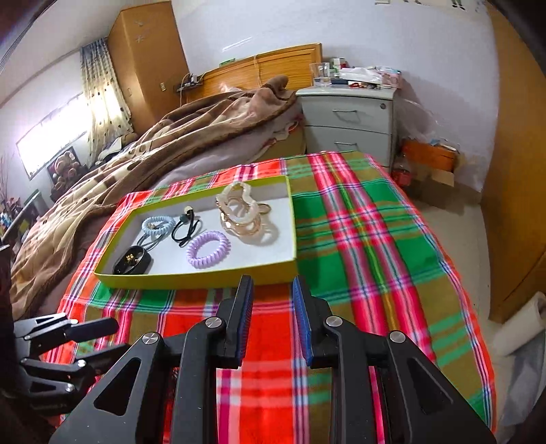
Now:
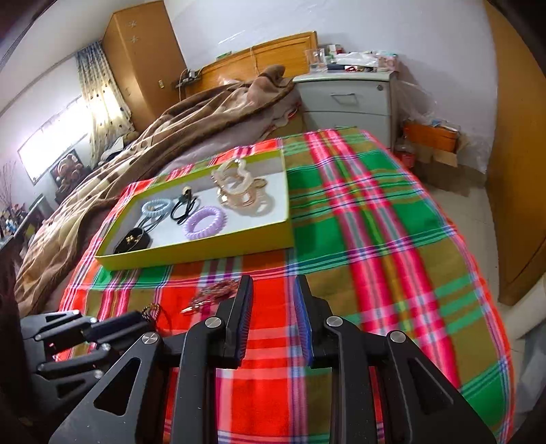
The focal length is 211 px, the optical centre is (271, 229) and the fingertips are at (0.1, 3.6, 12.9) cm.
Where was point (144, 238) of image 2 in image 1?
[145, 258]
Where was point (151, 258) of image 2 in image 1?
[153, 283]
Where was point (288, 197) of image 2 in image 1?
[294, 229]
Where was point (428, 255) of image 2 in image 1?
[425, 293]
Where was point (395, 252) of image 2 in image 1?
[395, 289]
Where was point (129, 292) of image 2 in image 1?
[130, 314]
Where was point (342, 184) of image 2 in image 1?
[346, 216]
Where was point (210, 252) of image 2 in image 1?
[214, 282]
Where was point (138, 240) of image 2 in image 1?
[138, 260]
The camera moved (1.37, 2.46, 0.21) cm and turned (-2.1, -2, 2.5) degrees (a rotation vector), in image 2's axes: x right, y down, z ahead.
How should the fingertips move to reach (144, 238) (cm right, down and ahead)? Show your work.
In image 1: (145, 258)
Lens distortion: too large to triangulate
Estimated depth ≈ 24.6 cm
Right of the camera ≈ -17.0 cm
Down from the camera ≈ 1.2 cm
From the fingertips = (right, down, depth) − fingertips = (-17.0, 1.2, 24.6) − (0.1, 3.6, 12.9) = (-17.1, -2.4, 11.7) cm
Is that point where the fingertips would close? no
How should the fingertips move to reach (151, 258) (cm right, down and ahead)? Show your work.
In image 1: (153, 283)
Lens distortion: too large to triangulate
Estimated depth ≈ 20.6 cm
Right of the camera ≈ -13.3 cm
Down from the camera ≈ 3.3 cm
From the fingertips = (right, down, depth) − fingertips = (-13.3, 3.3, 20.6) − (0.1, 3.6, 12.9) = (-13.4, -0.3, 7.7) cm
Is that point where the fingertips would close? no
